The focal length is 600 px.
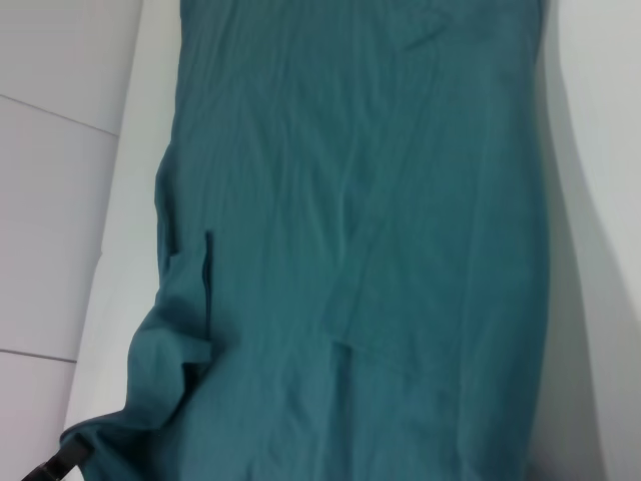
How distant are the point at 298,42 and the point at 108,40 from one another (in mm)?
726

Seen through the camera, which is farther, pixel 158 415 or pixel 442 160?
pixel 158 415

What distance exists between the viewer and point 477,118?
28.3 centimetres

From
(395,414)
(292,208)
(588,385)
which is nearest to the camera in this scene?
(588,385)

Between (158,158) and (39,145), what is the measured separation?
11.70 inches

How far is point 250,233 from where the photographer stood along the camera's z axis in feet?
1.54

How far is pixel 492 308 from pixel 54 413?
0.80 meters

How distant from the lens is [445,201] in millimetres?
288

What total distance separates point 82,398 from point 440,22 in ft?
2.26

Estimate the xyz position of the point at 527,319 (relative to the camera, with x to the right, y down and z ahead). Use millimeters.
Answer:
(78, 30, 237)

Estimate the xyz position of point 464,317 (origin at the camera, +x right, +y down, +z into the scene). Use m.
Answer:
(0.059, 0.032, 0.260)

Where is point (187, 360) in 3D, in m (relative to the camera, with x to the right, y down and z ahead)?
(-0.105, 0.089, 0.461)

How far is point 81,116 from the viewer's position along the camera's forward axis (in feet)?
3.33

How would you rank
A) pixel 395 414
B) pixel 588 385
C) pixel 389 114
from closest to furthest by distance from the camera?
1. pixel 588 385
2. pixel 395 414
3. pixel 389 114

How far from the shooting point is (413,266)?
29.6 cm

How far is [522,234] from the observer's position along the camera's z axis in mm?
246

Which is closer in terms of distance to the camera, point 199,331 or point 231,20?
point 199,331

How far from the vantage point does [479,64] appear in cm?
29.1

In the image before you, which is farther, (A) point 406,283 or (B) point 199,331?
(B) point 199,331

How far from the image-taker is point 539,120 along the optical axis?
0.849 feet

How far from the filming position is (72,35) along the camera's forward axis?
1.04 meters

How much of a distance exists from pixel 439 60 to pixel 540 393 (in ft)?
0.58

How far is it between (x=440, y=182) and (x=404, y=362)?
88 millimetres
